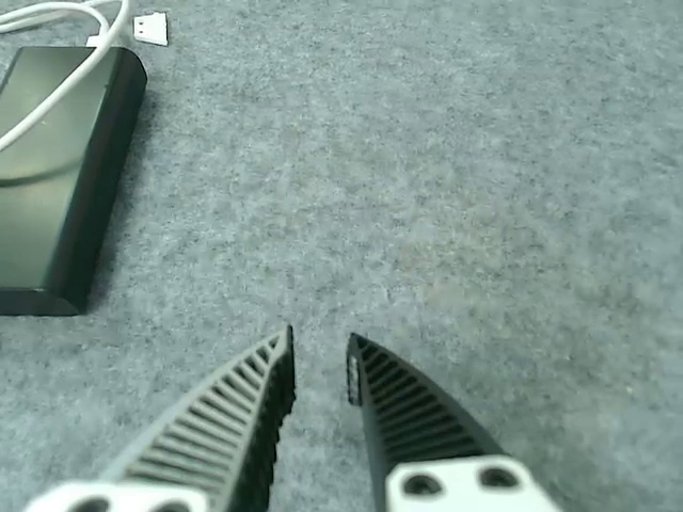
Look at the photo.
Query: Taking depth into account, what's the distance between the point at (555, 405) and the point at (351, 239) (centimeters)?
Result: 10.9 centimeters
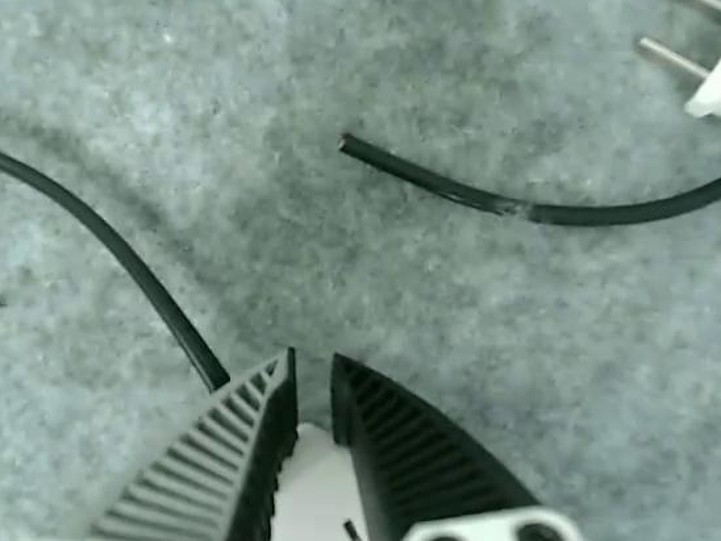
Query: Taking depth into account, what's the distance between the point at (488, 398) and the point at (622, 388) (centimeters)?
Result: 3.1 centimeters
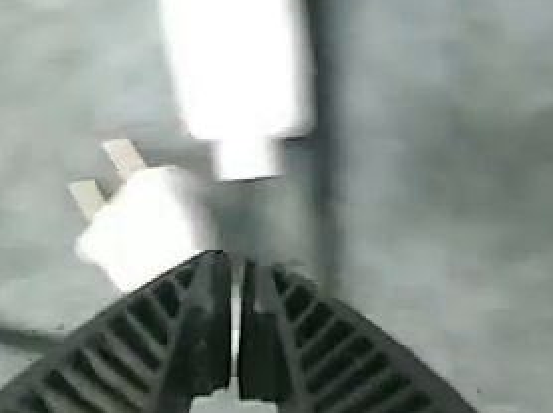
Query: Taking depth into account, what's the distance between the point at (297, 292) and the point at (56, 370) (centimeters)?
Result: 3.5 centimeters
